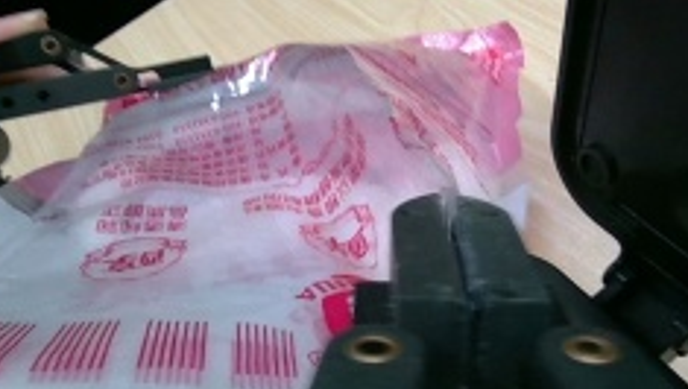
**Question:** Measured from the camera, is the surface at <127, 33> farther than the surface at <24, 77>? Yes or no?
**Answer:** yes

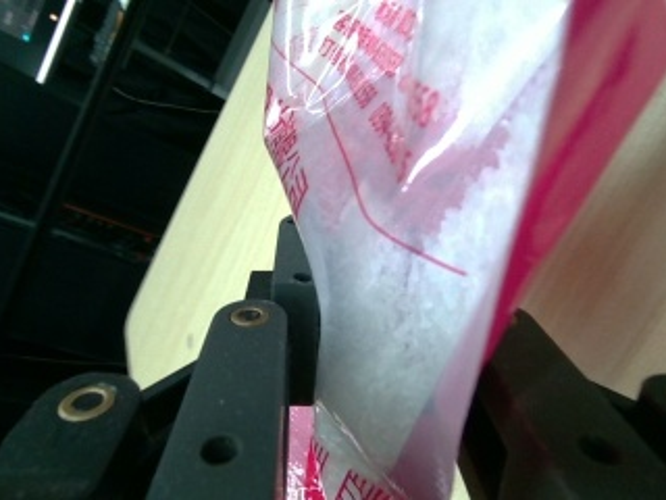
**Question:** Measured from the camera, is the surface at <334, 355> farther than the surface at <34, 167>? Yes or no?
**Answer:** no

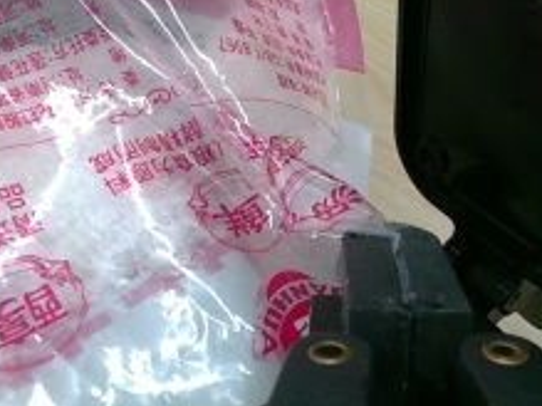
**Question:** Measured from the camera, is the surface at <454, 377> farther than the surface at <429, 181>? Yes or no?
**Answer:** no

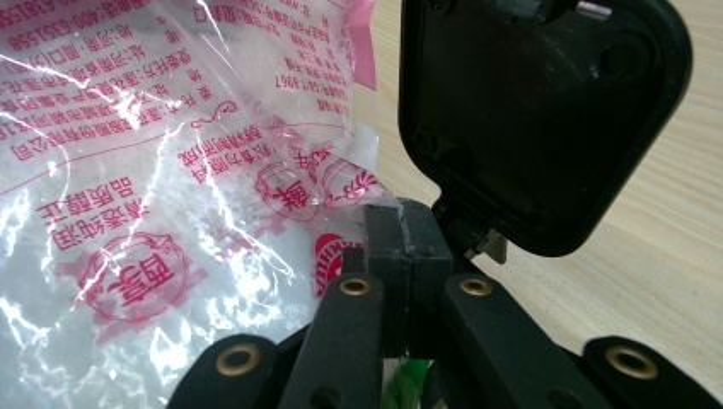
**Question:** Measured from the camera, is the surface at <449, 237> farther than the surface at <387, 84>? Yes or no?
**Answer:** no

